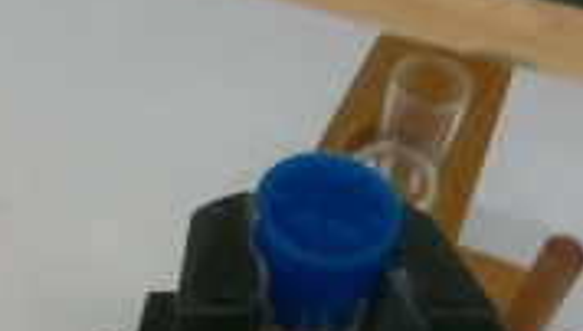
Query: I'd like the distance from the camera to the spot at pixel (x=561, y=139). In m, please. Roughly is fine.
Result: Roughly 0.30 m
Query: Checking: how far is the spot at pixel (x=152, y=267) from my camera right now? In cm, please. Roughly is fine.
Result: Roughly 24 cm
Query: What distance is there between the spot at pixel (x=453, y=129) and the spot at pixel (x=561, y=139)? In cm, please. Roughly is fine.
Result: Roughly 17 cm
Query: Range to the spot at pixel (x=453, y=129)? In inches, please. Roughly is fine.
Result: Roughly 6 in
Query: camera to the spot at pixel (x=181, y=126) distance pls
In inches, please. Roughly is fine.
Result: Roughly 11 in
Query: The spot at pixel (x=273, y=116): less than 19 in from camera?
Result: Yep
